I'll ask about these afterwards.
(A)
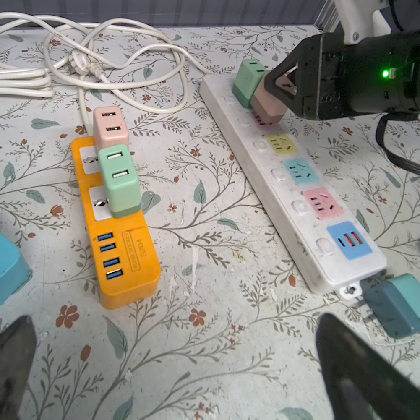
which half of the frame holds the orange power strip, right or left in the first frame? Left
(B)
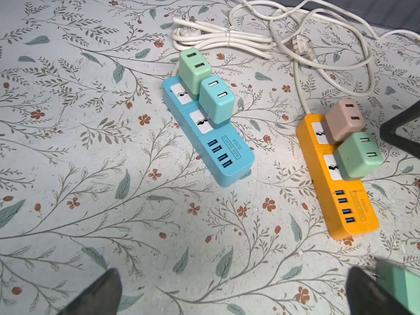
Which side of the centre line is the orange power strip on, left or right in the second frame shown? Right
